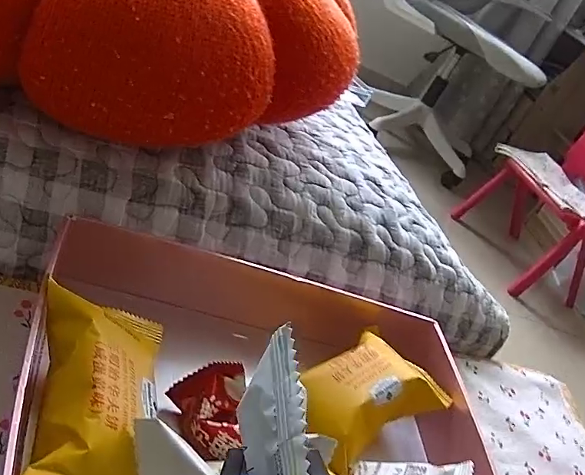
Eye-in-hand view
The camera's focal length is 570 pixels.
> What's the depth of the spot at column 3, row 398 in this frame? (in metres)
~0.238 m
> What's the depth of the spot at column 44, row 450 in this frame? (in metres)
~0.192 m
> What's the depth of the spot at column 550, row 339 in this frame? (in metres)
~1.341 m
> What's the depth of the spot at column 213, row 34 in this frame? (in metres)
~0.279 m
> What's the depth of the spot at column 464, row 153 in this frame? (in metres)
~2.056 m
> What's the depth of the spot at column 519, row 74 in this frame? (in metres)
~1.651 m
